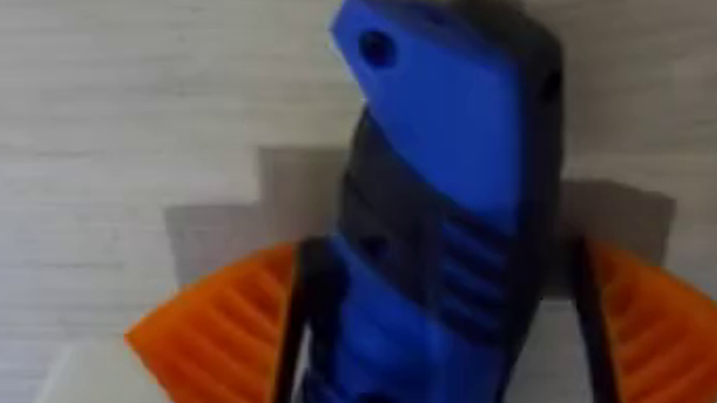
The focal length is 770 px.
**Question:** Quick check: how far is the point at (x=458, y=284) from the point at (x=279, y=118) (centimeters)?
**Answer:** 6 centimeters.

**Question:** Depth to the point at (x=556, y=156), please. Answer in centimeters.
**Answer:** 18 centimeters.

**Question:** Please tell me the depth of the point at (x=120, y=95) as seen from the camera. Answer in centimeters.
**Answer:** 18 centimeters.

